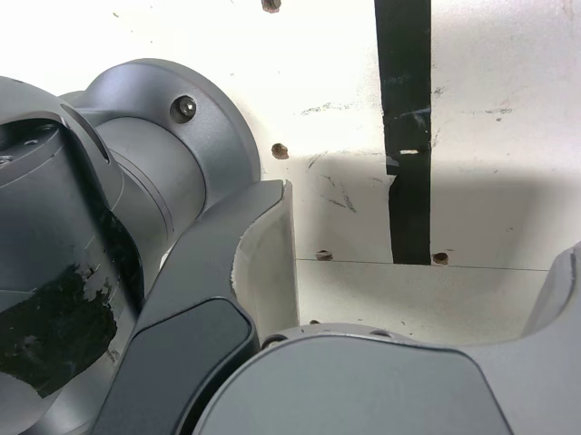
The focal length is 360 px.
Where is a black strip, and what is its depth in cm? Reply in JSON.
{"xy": [404, 24], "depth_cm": 13.8}
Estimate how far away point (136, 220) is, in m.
0.136
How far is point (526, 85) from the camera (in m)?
0.137
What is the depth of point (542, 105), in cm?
14.0
